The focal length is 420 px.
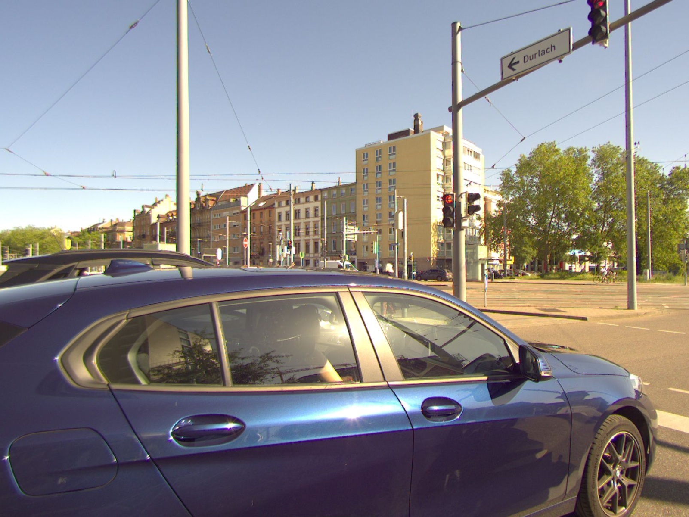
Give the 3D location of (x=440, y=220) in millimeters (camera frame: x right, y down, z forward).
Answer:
(2334, -880, 10322)

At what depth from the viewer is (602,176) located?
6573cm

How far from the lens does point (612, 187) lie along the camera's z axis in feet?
205

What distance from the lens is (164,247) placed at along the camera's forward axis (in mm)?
4521

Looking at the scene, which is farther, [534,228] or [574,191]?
[534,228]

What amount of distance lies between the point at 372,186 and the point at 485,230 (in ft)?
69.9

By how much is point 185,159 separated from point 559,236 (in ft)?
225

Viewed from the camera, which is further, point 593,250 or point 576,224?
point 576,224

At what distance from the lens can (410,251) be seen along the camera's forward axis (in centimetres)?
7015

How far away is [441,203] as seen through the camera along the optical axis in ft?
34.1

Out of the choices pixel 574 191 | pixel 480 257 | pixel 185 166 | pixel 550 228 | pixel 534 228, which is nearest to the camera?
pixel 185 166

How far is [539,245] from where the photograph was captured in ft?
249

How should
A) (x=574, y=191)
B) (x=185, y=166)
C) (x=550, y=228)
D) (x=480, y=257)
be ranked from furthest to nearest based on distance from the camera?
1. (x=550, y=228)
2. (x=574, y=191)
3. (x=480, y=257)
4. (x=185, y=166)

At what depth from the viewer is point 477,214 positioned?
6807cm

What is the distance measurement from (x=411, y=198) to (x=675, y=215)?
3798 centimetres

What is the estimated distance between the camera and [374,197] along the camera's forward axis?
2978 inches

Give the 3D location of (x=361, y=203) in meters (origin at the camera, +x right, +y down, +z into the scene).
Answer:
(3.13, -9.63, 77.53)

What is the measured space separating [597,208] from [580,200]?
43.3 feet

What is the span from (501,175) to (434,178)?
38.3ft

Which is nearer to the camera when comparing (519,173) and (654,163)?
(519,173)

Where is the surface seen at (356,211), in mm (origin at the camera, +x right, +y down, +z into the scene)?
(2204, -8305, 77968)

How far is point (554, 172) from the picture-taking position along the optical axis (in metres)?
59.8

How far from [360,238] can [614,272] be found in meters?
39.4
